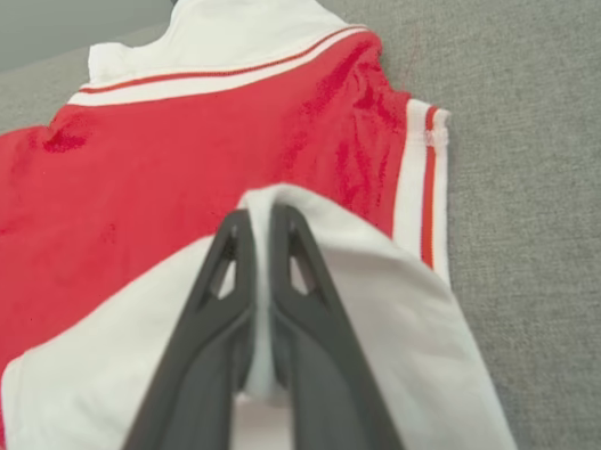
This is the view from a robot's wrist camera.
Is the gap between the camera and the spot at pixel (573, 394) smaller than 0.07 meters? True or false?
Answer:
False.
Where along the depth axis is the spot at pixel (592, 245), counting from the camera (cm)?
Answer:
Close to 17.4 centimeters.
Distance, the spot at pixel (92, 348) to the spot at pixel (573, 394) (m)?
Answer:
~0.123 meters
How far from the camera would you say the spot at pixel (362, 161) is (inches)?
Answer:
8.3 inches or so.
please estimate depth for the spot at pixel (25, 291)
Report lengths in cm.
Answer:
It's about 23.0 centimeters away.
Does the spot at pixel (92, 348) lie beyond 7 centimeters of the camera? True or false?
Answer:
True.
